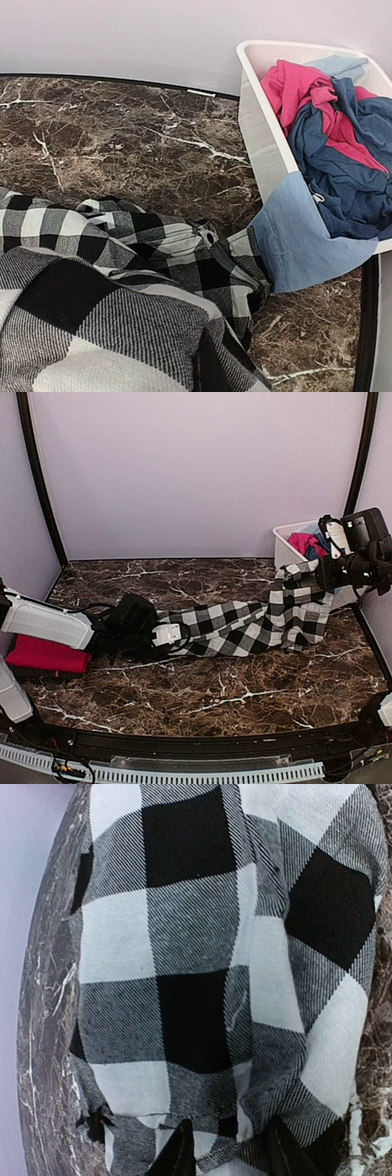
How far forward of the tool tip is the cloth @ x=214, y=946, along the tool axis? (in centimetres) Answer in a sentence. The axial distance from the jaws to the cloth @ x=214, y=946 is 4.2 cm.
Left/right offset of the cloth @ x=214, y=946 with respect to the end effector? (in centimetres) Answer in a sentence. Taken left-right from the claw, the cloth @ x=214, y=946 is located 0.7 cm left.
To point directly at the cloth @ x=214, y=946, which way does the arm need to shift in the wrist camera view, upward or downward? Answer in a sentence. Judging by the wrist camera, the tool tip reaches alignment with the cloth @ x=214, y=946 by moving up.
